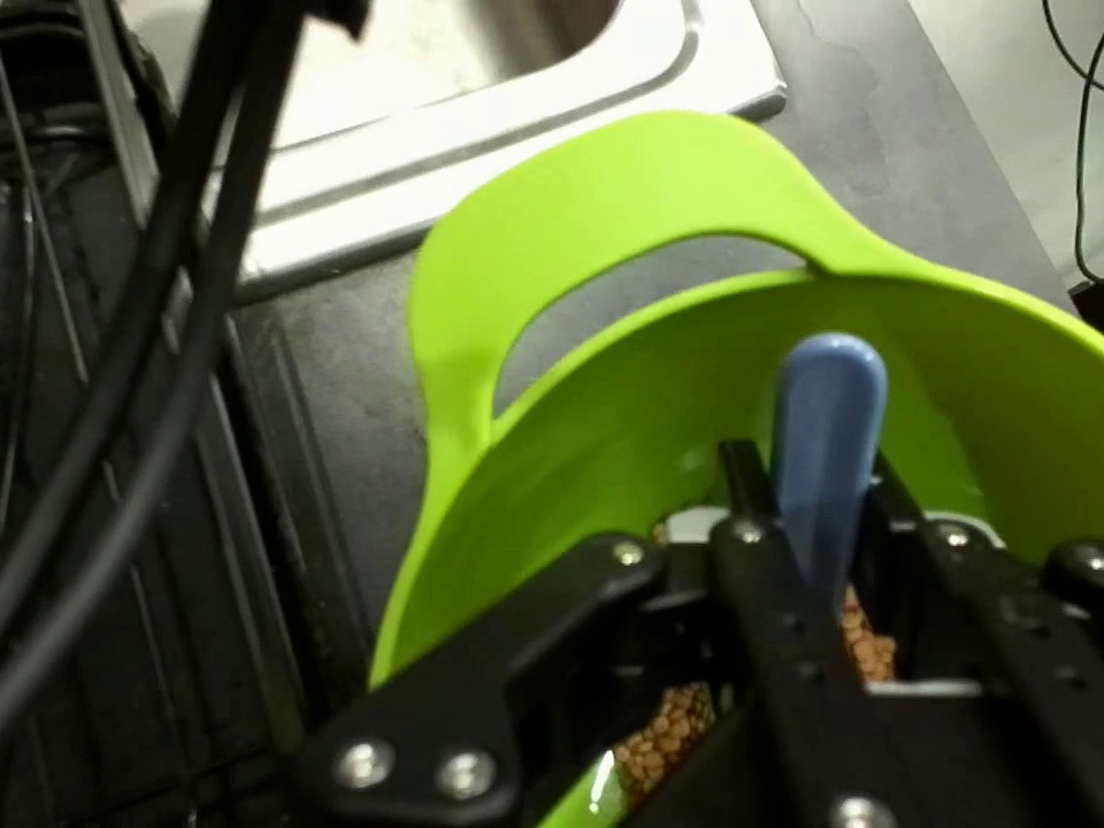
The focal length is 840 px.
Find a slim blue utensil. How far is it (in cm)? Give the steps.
Position in the image: (834, 375)
Opposite edges: (772, 462), (870, 476)
Apparent size = √((870 - 772)² + (476 - 462)²) = 99 px
Actual size ≈ 1.7 cm
Distance = focal length · actual size / apparent size = 840 · 1.7 / 99 = 14.4 cm
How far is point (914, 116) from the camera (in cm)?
30.9
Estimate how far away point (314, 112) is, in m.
0.414
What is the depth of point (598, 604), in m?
0.107
